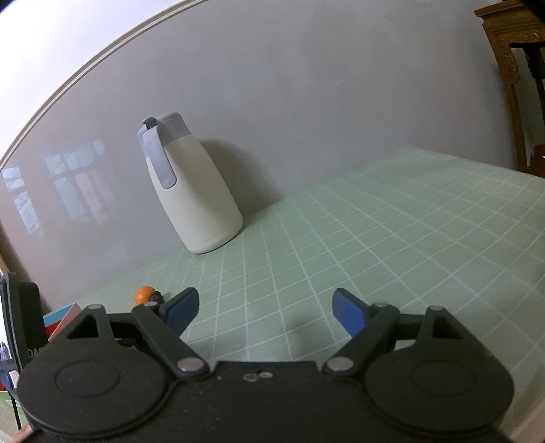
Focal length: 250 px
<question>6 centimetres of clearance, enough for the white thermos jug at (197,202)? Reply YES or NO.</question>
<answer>NO.</answer>
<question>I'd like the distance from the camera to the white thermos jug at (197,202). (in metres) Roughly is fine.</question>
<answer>Approx. 0.43 metres.</answer>
